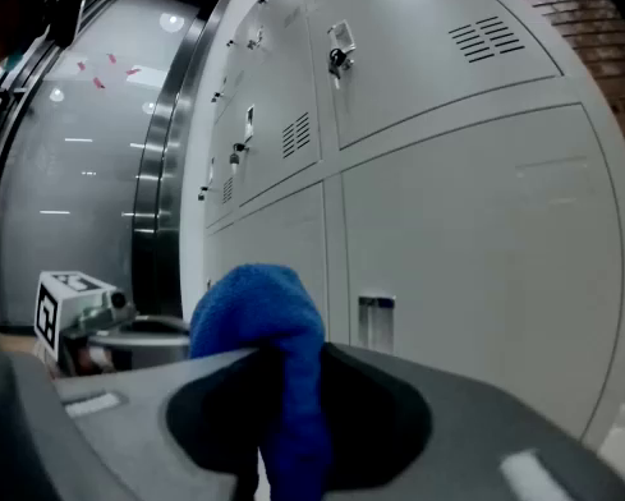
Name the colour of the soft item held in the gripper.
It is blue.

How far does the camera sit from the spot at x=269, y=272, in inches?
3.6

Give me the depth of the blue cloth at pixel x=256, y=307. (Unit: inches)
3.3

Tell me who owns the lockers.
I can't tell from the photo who owns the lockers.

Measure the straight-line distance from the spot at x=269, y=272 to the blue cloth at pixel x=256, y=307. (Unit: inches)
0.7

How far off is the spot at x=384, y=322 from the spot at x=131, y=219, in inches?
35.6

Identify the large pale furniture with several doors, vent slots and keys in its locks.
It is a set of lockers.

